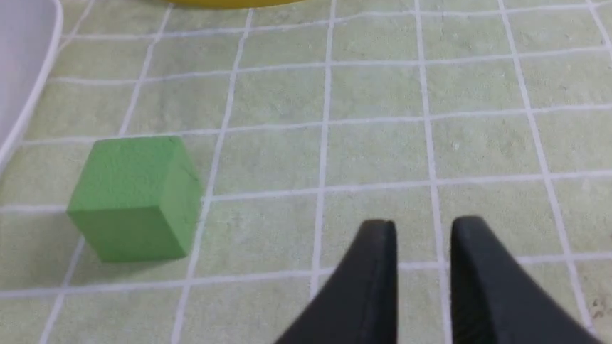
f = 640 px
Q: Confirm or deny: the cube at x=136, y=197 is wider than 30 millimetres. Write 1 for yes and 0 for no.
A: 1
